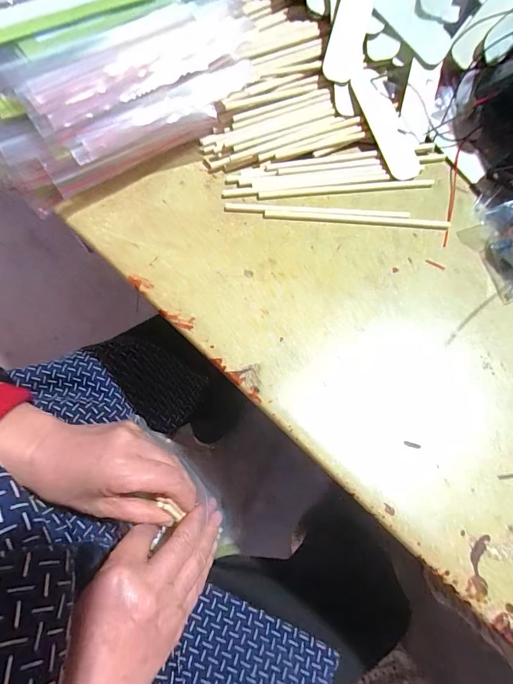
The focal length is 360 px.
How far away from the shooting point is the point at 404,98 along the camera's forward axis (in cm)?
31.5

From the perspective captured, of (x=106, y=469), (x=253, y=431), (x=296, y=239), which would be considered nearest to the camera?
(x=106, y=469)

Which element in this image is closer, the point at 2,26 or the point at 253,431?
the point at 2,26

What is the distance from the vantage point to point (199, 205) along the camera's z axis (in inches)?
11.88

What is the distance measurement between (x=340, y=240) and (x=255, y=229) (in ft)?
0.229

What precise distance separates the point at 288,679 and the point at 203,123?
514 millimetres

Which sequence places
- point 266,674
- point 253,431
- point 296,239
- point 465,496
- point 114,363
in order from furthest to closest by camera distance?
1. point 253,431
2. point 114,363
3. point 266,674
4. point 296,239
5. point 465,496

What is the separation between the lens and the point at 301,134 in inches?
12.39

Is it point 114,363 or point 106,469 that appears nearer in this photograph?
point 106,469

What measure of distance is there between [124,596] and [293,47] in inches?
17.87

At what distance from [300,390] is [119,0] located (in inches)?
11.58

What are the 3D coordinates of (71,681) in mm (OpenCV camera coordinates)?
(-108, 197, 208)

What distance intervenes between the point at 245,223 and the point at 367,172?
11.8cm

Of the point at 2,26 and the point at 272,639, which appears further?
the point at 272,639

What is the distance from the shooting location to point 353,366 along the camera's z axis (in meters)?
0.254

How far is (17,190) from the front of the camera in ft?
0.935

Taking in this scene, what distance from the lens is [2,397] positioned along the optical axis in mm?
296

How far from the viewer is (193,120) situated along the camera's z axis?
0.962 feet

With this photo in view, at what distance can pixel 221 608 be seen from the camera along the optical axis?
340mm

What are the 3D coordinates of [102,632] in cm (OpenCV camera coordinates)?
(-9.4, 17.7, 21.8)

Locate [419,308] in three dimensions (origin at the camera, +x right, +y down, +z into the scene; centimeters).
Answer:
(12.4, -2.5, 27.1)

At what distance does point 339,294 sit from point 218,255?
10.0 cm

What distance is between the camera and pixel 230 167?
30.8 cm
